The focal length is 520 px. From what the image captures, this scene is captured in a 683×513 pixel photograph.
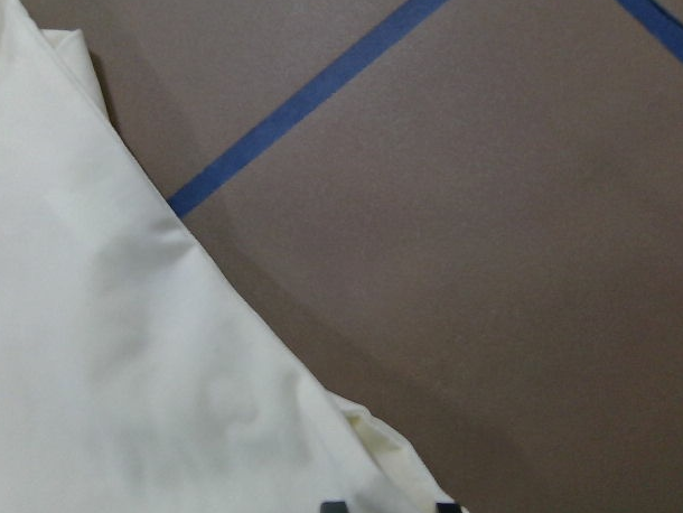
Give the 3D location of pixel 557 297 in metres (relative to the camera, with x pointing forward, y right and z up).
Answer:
(0.163, 0.068, -0.013)

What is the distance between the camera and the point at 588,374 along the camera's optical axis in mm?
158

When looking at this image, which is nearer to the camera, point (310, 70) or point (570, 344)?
point (570, 344)

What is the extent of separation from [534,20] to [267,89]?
98 mm

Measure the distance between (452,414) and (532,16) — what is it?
5.39 inches

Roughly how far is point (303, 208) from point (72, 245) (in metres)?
0.084

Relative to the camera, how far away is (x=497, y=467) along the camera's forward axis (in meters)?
0.161

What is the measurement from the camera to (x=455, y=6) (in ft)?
0.601

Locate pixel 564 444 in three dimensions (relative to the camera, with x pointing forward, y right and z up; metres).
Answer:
(0.157, 0.068, -0.057)

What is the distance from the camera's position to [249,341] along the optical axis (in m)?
0.173

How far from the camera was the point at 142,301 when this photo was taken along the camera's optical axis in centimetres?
18.1

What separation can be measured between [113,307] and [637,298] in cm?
17.1

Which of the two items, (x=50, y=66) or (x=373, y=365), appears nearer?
(x=373, y=365)

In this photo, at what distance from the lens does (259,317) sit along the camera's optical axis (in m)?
0.176

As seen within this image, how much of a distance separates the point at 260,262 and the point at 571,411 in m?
0.113

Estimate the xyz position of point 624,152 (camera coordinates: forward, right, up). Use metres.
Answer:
(0.164, 0.090, 0.033)

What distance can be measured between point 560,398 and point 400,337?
5.2 cm

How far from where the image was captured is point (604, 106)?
0.548 ft

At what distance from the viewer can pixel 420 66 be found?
7.22 inches

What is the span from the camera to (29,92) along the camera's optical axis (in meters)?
0.202

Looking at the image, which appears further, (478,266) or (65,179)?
(65,179)
